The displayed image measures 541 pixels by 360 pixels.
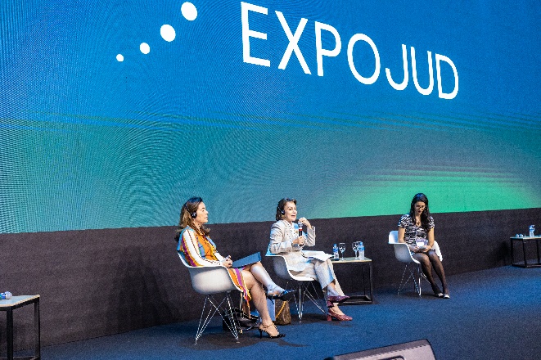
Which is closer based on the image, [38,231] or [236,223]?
[38,231]

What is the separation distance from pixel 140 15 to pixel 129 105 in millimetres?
869

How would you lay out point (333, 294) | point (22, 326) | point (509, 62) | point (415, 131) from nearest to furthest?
point (22, 326) < point (333, 294) < point (415, 131) < point (509, 62)

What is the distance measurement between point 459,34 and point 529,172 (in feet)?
9.26

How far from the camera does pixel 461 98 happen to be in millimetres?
8578

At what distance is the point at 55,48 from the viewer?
4.64 metres

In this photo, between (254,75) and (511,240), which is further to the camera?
(511,240)

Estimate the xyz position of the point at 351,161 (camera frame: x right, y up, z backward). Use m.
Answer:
(1.02, 0.23, -6.91)

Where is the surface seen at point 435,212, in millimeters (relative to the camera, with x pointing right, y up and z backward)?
(2408, -471, -8000)

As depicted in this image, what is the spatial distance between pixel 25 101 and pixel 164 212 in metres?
1.56

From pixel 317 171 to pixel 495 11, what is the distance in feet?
16.9

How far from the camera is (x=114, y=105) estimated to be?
4.93m

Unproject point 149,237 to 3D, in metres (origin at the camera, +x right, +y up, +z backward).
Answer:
(-1.12, -0.53, -5.09)

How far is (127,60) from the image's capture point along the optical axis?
16.6 feet

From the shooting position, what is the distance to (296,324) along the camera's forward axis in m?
5.05

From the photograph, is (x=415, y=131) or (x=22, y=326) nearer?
(x=22, y=326)

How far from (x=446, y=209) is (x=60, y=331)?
5738mm

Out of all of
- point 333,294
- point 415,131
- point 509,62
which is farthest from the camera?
point 509,62

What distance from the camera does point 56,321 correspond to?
4457 mm

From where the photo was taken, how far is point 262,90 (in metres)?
6.09

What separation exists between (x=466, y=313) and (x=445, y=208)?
3167mm

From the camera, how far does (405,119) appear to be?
7652mm

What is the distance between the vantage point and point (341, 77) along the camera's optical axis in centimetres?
694
